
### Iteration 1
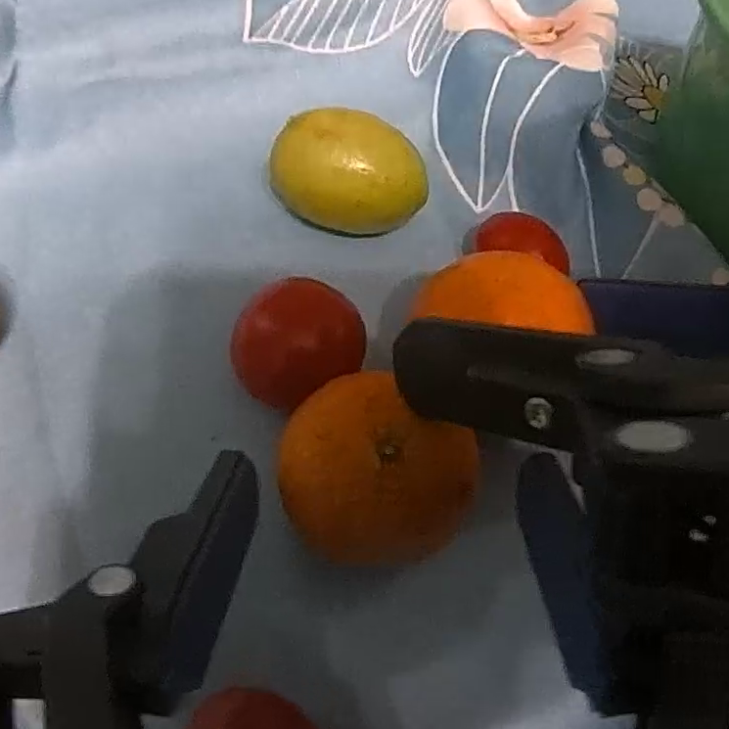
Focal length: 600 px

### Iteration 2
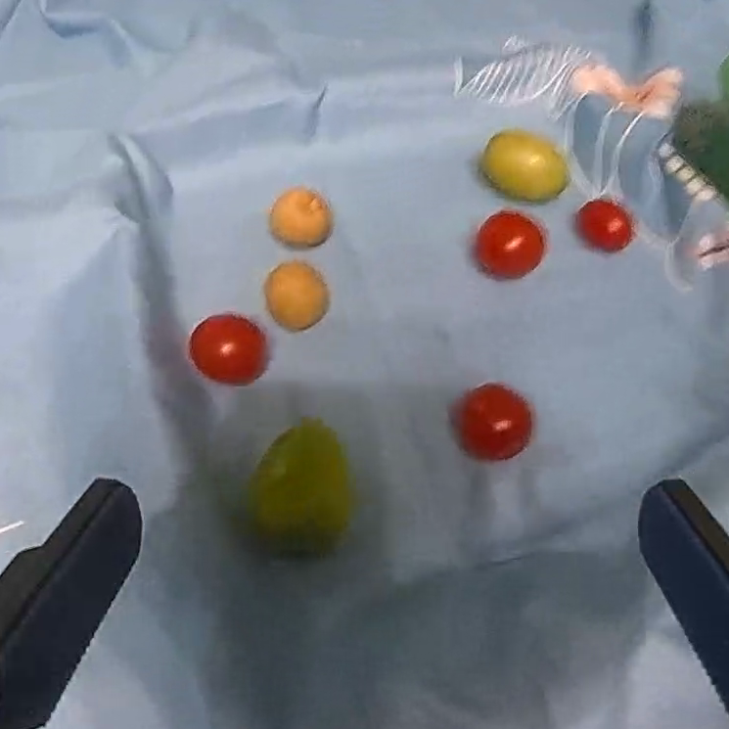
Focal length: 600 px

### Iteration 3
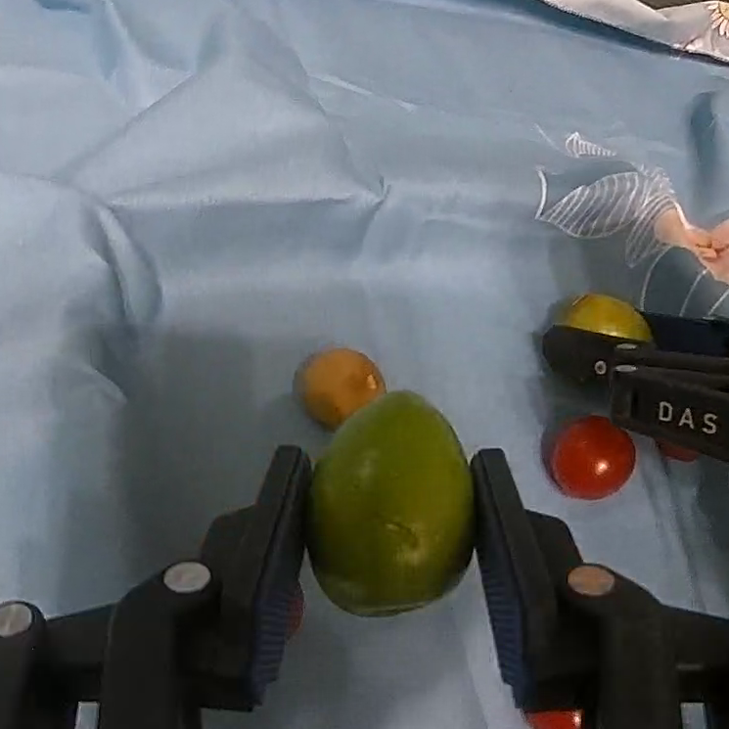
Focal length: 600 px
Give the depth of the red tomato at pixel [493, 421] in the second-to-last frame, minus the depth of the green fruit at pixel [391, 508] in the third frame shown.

4.1 inches

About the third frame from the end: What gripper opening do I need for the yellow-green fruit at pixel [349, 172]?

1.8 inches

